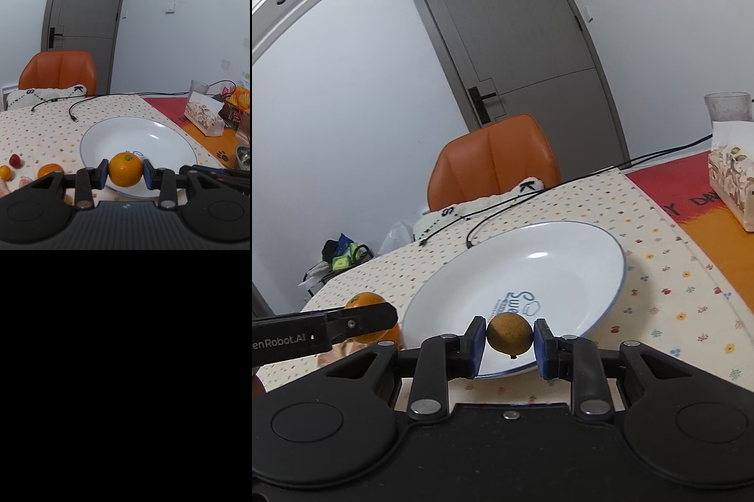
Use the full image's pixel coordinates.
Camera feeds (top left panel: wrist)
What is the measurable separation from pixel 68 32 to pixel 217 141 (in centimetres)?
163.1

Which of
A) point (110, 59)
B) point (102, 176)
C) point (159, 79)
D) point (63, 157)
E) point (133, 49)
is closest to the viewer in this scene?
point (102, 176)

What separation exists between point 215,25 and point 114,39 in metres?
1.259

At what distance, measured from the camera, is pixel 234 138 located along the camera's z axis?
410 mm

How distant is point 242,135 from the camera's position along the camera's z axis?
1.308 feet

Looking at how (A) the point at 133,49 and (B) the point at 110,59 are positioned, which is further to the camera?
(B) the point at 110,59

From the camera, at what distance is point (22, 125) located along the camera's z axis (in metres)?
0.303

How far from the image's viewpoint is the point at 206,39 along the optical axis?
2.160ft

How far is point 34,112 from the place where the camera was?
0.367m

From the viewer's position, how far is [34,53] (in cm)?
116.2

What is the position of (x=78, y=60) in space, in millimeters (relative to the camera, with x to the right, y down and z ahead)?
(-267, -366, 729)

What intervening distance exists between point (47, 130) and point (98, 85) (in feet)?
5.131

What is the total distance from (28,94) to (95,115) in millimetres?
495

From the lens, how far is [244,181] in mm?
87

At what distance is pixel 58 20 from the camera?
1096 millimetres

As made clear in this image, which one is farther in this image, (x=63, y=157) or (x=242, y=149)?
(x=242, y=149)

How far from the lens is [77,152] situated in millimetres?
260

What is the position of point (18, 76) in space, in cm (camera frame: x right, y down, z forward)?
(-116.3, -53.7, 118.3)

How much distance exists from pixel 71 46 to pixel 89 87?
1.001 meters

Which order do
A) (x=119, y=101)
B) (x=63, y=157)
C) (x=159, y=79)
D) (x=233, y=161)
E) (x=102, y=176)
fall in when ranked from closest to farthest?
(x=102, y=176)
(x=63, y=157)
(x=233, y=161)
(x=119, y=101)
(x=159, y=79)

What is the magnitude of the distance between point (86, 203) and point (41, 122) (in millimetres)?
337

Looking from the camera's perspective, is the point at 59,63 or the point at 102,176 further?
the point at 59,63

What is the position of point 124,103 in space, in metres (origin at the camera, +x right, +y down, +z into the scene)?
(-0.003, -0.074, 0.490)
